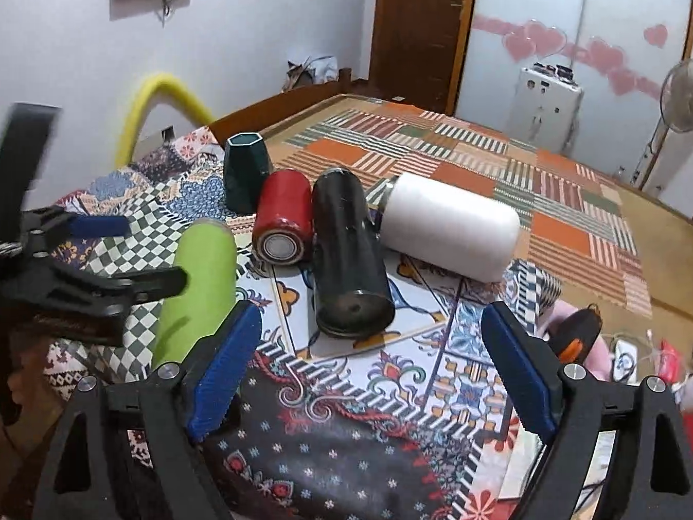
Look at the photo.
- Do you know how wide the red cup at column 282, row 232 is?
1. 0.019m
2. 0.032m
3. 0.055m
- 3. 0.055m
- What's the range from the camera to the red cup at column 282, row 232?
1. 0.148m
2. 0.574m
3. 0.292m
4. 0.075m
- 3. 0.292m
